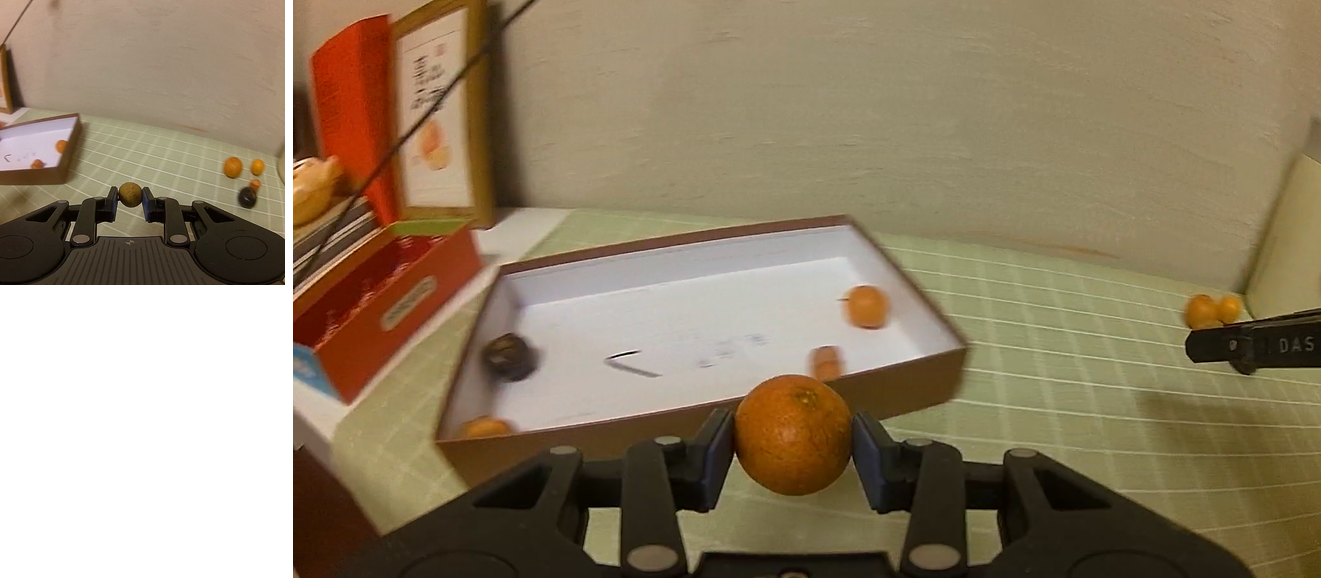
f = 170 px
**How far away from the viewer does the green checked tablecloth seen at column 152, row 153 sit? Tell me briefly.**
Estimated at 34.1 centimeters.

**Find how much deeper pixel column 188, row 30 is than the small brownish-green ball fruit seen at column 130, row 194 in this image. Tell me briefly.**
It's 16.0 centimeters deeper.

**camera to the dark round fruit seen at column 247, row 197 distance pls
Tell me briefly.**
21.9 centimeters, roughly.

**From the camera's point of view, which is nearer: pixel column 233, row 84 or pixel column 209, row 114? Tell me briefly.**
Pixel column 233, row 84 is closer to the camera.

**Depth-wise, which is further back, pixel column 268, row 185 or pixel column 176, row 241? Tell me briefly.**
Pixel column 268, row 185 lies farther out.

